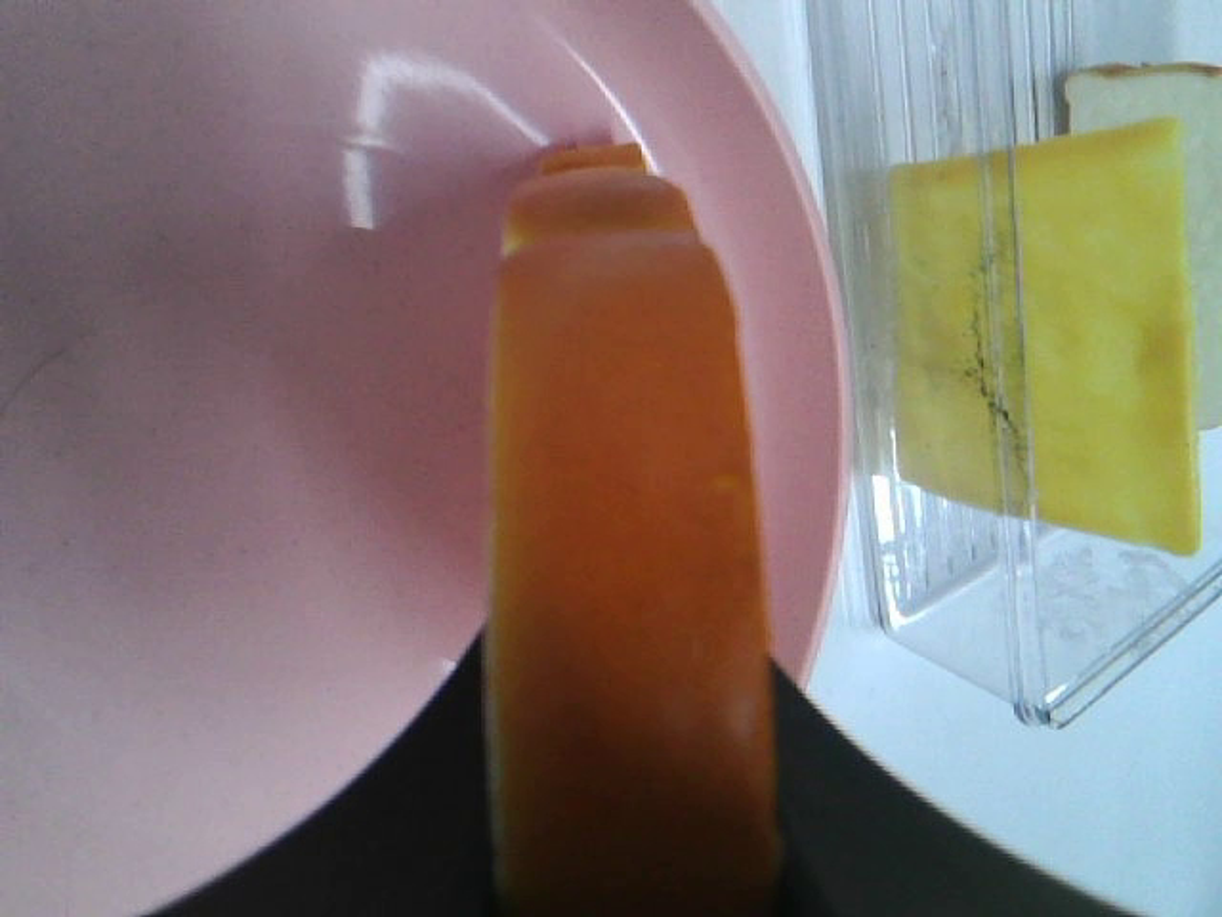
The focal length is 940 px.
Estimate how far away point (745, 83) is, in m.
0.168
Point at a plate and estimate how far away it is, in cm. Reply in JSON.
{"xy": [256, 191], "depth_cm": 14.8}
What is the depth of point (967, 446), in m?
0.214
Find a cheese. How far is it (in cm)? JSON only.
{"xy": [1096, 411], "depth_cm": 18.6}
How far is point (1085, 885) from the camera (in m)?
0.351
